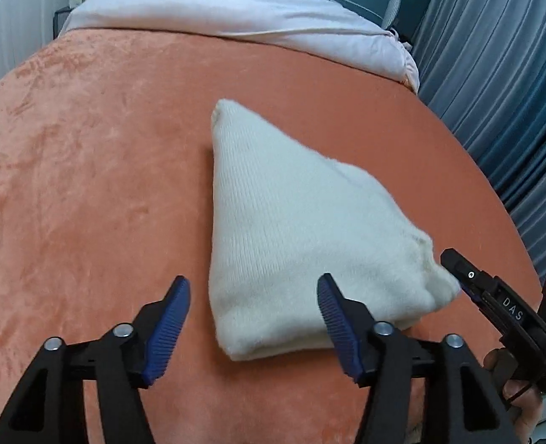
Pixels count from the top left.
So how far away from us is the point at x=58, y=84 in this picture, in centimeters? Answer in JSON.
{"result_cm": 33.4}

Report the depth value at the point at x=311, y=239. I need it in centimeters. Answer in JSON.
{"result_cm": 20.2}

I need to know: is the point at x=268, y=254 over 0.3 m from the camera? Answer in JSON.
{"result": false}

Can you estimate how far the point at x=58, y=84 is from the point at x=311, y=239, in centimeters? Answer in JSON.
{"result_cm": 56.3}

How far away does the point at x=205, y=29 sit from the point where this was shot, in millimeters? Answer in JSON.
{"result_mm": 701}

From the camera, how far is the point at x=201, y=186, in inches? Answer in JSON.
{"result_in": 12.0}

